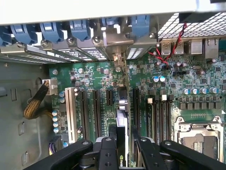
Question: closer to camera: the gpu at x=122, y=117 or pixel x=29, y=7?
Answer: Looks like pixel x=29, y=7.

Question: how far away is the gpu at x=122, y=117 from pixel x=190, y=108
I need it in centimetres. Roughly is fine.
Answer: That's roughly 12 centimetres.

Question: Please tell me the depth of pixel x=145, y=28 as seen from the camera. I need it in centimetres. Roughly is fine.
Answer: About 9 centimetres.

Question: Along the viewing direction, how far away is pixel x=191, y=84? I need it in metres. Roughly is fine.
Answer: It's 0.21 metres away.

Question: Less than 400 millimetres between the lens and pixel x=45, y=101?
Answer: yes

